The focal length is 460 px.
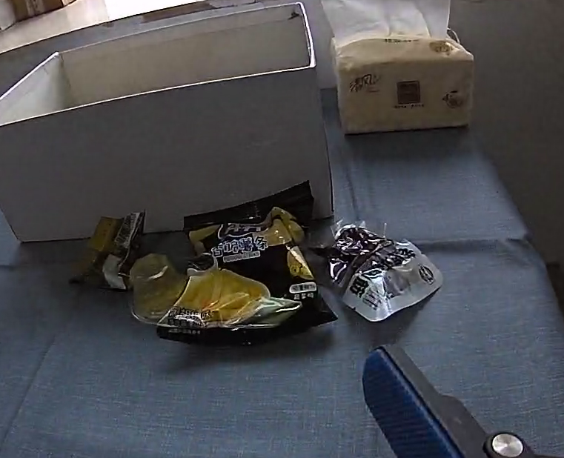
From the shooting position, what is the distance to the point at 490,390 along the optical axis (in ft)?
0.73

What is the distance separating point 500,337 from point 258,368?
0.484 ft

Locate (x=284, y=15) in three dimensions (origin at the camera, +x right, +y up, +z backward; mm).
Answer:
(11, 219, -440)

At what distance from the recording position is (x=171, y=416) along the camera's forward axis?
0.765ft

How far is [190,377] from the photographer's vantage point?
253mm

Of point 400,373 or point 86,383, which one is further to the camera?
point 86,383

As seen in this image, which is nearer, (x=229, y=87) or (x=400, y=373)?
(x=400, y=373)

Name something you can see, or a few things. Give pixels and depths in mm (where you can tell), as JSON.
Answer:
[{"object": "dark clear-edged packet", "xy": [382, 276]}, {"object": "black-and-yellow chip bag", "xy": [238, 284], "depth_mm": 275}, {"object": "clear jelly cup", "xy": [153, 280]}, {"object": "white open box", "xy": [164, 150], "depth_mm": 312}, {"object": "small olive packet", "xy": [113, 246], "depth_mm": 308}, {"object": "tissue pack", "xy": [400, 84], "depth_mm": 405}]

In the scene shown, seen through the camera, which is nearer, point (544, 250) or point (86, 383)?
point (86, 383)

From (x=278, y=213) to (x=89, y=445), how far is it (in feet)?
0.62

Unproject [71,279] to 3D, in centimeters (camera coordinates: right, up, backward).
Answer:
(-16.3, -4.1, -32.7)

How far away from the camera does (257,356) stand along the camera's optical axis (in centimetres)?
26.2

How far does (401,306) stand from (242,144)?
0.492 feet

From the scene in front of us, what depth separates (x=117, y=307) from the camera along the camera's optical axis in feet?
0.99

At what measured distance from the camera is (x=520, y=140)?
571 millimetres

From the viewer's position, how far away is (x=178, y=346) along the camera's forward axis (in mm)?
272

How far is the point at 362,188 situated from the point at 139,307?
0.20m

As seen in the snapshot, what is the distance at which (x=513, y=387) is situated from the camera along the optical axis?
222 millimetres
